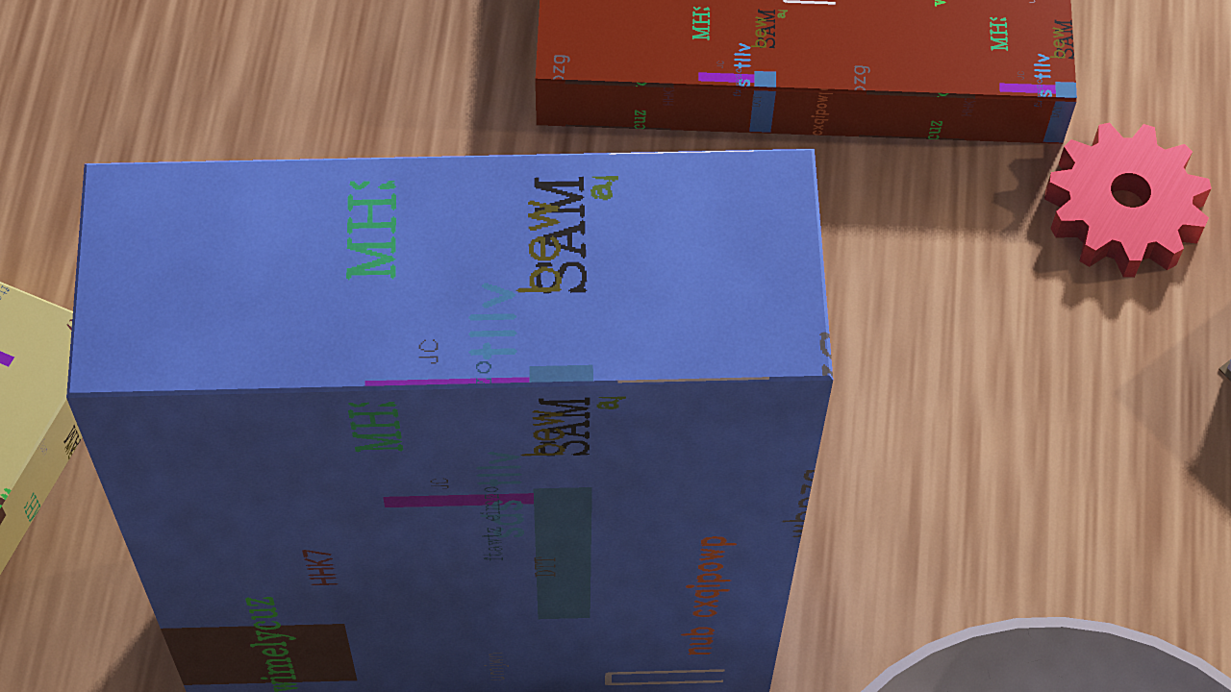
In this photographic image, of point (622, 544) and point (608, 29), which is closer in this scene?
point (622, 544)

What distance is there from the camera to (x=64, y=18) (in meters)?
0.847

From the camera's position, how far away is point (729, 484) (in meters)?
0.589

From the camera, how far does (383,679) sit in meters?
0.699

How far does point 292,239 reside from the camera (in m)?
0.555

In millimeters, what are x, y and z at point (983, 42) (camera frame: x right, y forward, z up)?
(120, 816, 99)

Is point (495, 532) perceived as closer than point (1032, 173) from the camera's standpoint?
Yes

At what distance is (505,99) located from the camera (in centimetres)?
83.5

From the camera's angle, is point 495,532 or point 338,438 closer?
point 338,438

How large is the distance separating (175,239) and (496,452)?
0.086 m

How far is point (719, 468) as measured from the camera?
58.1 centimetres

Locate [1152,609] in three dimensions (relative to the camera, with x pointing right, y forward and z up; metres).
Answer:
(0.162, 0.754, -0.080)

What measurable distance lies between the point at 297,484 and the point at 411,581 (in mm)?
65

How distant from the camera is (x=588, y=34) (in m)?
0.815

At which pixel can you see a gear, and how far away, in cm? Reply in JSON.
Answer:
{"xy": [1118, 222], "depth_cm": 80.3}

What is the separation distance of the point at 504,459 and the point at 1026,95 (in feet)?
0.993

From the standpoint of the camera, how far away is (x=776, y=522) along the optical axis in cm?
61.0

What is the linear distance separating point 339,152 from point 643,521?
26.2 centimetres
